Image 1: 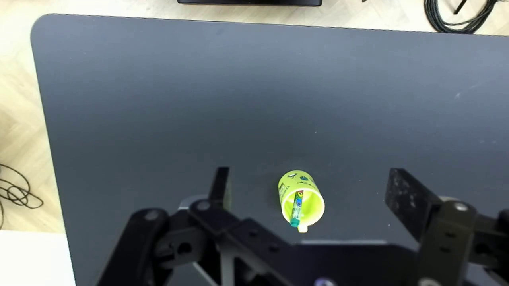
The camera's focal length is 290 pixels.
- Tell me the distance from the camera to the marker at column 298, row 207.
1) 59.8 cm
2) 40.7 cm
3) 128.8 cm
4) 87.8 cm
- 1) 59.8 cm
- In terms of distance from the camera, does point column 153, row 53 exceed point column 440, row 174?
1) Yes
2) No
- 2) No
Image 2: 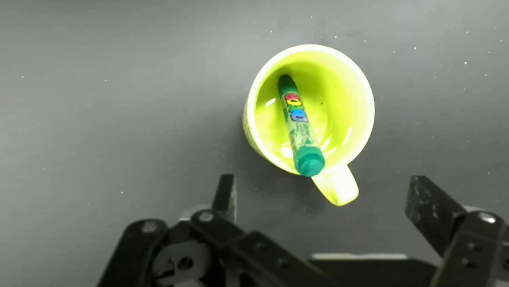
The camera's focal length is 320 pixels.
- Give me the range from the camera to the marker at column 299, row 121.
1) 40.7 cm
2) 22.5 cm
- 2) 22.5 cm
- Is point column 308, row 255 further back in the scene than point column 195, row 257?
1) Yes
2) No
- 1) Yes
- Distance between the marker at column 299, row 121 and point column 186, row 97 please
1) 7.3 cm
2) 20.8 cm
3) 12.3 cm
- 3) 12.3 cm
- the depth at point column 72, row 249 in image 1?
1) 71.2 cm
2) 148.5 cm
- 1) 71.2 cm
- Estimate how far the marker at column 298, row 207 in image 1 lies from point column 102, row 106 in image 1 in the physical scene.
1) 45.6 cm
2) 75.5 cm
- 1) 45.6 cm
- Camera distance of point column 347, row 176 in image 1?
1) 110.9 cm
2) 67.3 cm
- 2) 67.3 cm
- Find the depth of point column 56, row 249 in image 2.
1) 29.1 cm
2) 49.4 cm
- 1) 29.1 cm
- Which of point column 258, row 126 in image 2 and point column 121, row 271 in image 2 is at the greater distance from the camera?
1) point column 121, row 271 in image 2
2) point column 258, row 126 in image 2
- 2) point column 258, row 126 in image 2
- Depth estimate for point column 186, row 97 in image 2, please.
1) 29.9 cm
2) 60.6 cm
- 1) 29.9 cm
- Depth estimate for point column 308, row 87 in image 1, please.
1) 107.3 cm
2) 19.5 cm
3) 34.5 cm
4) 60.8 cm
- 4) 60.8 cm
